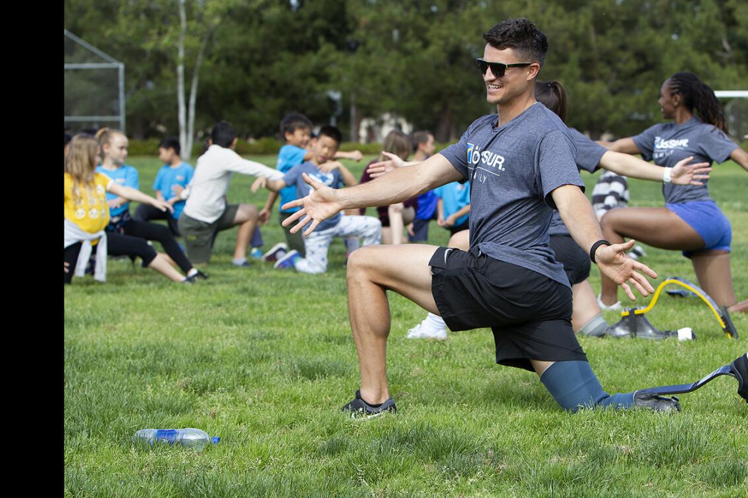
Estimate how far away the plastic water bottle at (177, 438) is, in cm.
435.5
